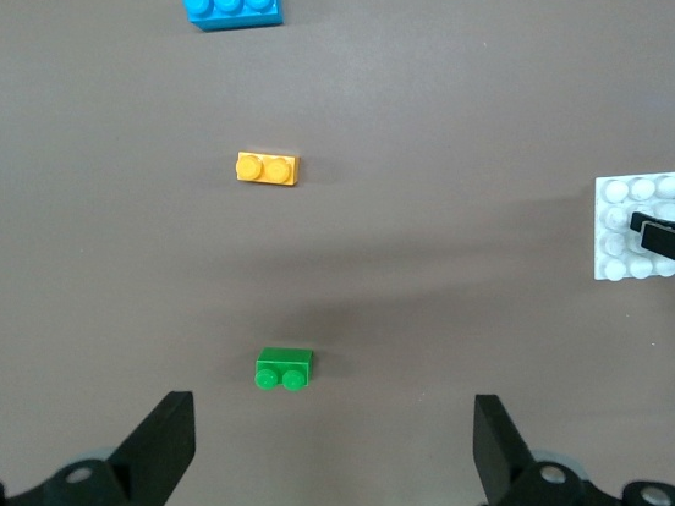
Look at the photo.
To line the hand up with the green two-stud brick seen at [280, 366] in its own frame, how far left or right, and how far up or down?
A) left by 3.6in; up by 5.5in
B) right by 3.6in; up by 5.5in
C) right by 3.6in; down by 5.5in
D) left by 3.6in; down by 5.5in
D)
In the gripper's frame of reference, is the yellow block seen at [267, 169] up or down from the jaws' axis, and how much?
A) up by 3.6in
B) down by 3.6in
A)
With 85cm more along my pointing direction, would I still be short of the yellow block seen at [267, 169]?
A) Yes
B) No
B)
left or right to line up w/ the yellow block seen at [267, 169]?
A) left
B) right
A)
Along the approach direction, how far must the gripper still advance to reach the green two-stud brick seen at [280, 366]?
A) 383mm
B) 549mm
A)
